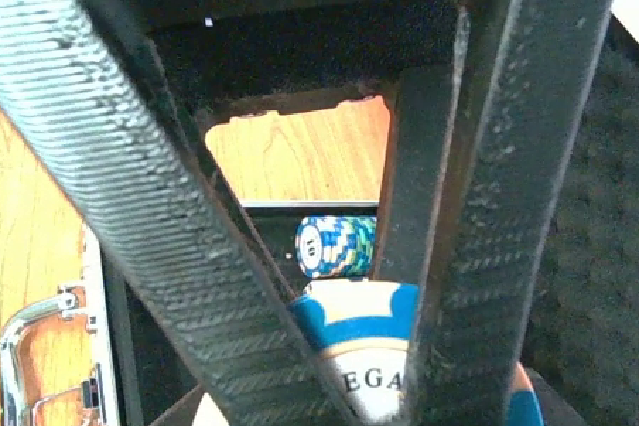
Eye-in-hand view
If the gripper always grabs whichever remaining object is closest to the camera, would it grab the handle at x=14, y=406 earlier than the single chip at x=364, y=388? -> no
In a depth map where nearer surfaces are rendered brighter, which of the handle at x=14, y=406 or the single chip at x=364, y=388 would appear darker? -> the handle
If the handle at x=14, y=406 were stacked directly on top of the single chip at x=364, y=388, which way would the handle at x=14, y=406 have to shift sideways in the image: left or right? -> right
If you cut the photo vertically between the handle at x=14, y=406 and the single chip at x=364, y=388, would the single chip at x=364, y=388 be on the right-hand piece? -> yes
